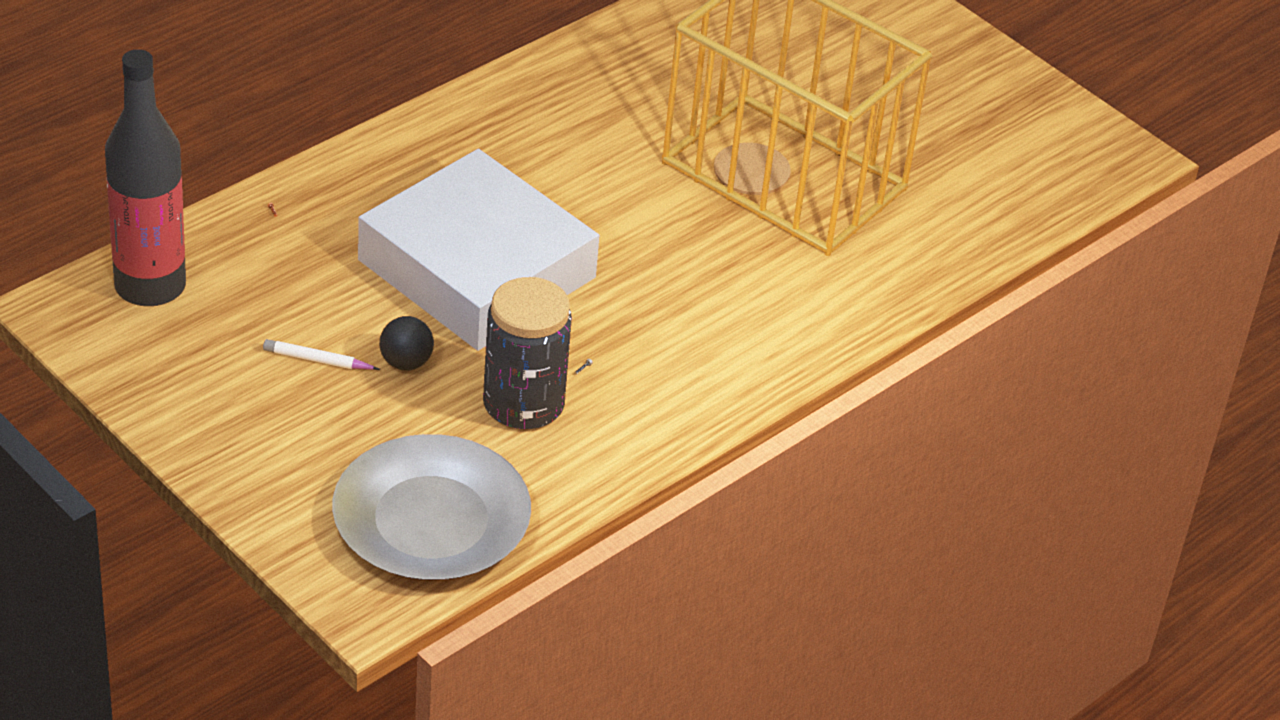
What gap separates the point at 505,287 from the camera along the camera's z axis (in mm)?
2880

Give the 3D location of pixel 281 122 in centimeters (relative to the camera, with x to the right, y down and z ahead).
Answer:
(-56.2, -37.2, 449.6)

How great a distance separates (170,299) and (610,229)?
49.1 centimetres

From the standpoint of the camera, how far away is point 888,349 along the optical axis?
3.069 meters

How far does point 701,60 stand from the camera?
3.208 metres

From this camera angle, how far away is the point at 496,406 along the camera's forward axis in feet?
9.597

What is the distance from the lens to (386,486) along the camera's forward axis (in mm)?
2861

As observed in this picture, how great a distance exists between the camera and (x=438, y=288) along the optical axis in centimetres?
301.6

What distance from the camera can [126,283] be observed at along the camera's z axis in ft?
9.889

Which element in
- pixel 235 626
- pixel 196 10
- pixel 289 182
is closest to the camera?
pixel 289 182

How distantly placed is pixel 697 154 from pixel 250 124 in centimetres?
144.4

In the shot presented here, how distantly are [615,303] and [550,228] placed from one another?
0.107 meters

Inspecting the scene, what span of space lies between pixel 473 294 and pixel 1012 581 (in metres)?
0.777

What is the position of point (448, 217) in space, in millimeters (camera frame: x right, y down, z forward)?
(-205, -153, 3073)

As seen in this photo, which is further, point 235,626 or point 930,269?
point 235,626

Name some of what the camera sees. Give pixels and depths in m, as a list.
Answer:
- box (473, 242): 3.047 m
- ball (406, 343): 2.950 m

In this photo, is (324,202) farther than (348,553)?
Yes

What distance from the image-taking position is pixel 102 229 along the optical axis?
428.5cm
